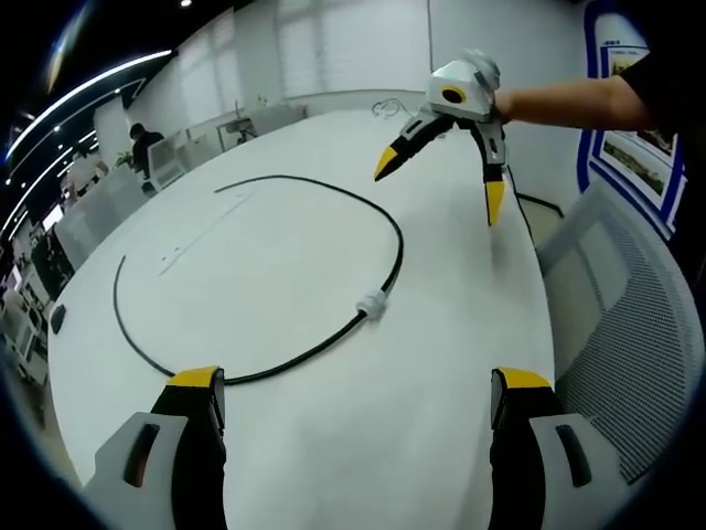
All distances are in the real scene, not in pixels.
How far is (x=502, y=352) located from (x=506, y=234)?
0.728 ft

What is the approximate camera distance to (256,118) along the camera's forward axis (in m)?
1.233

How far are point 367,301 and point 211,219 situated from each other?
1.351 feet

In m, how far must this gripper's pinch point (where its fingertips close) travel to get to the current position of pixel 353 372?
0.091

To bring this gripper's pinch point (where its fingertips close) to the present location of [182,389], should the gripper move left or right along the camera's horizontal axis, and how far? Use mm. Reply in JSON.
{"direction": "left", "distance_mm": 74}

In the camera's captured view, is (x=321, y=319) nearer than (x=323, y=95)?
Yes

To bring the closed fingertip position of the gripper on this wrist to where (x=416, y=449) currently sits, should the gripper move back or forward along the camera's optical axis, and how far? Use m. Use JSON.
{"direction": "forward", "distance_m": 0.026}

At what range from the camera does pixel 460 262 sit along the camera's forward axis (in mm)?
291

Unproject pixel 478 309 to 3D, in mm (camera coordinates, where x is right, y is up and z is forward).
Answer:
(136, -47, 235)

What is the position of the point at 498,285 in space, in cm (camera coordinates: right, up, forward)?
(17.8, -2.3, 25.7)

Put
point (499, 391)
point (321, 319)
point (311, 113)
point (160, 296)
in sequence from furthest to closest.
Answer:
1. point (311, 113)
2. point (160, 296)
3. point (321, 319)
4. point (499, 391)

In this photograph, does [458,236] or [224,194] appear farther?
[224,194]

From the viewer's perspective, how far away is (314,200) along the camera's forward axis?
1.445 ft

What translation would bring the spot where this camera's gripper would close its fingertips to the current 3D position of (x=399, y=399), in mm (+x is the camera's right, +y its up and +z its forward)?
(34, -55, 61)

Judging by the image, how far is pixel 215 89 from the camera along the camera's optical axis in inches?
89.51

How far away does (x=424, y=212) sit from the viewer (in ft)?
1.255

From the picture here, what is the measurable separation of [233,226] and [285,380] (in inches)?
12.65

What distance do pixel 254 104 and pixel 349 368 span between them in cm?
344.0

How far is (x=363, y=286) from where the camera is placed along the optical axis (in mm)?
273

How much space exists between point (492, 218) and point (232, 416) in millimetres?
364

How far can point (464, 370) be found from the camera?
0.617 feet

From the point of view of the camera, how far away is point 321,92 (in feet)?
6.810

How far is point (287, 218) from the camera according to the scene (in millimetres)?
398

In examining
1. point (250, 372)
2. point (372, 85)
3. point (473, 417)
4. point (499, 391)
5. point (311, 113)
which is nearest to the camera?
point (499, 391)

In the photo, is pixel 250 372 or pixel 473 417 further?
pixel 250 372

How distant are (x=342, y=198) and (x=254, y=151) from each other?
68.8 centimetres

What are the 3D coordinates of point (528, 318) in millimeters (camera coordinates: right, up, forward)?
(202, -60, 216)
